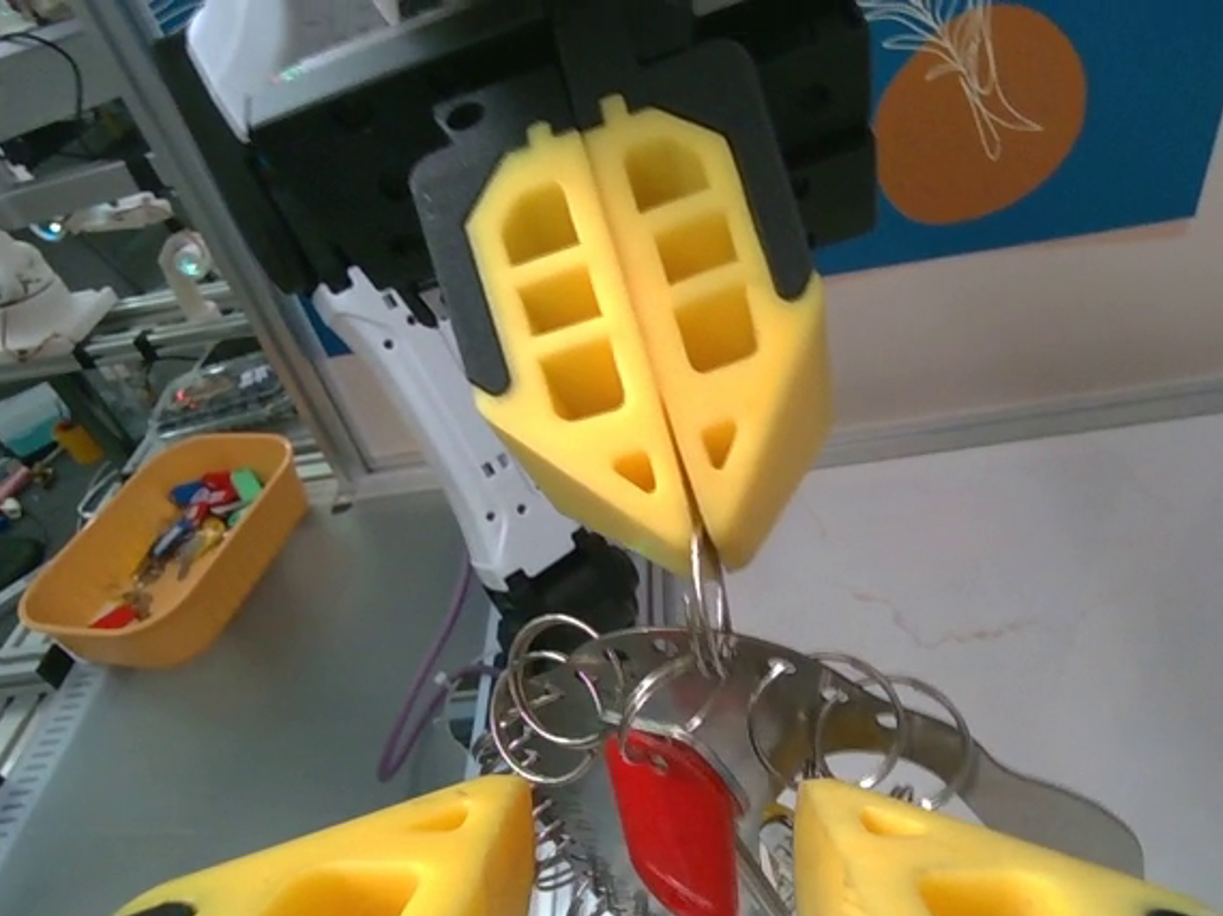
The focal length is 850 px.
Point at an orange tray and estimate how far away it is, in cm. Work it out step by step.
Location: (174, 618)
Endpoints: (80, 656), (285, 439)
Size in the image = √((285 - 80)² + (656 - 439)²) = 299 px
Actual size ≈ 25.1 cm
Distance = focal length × actual size / size in the image = 850 × 25.1 / 299 = 71.4 cm
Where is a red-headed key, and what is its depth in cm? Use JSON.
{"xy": [672, 826], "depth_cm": 12.5}
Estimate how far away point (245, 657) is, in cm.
69.3
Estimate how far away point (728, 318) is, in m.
0.116
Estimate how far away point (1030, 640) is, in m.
0.581
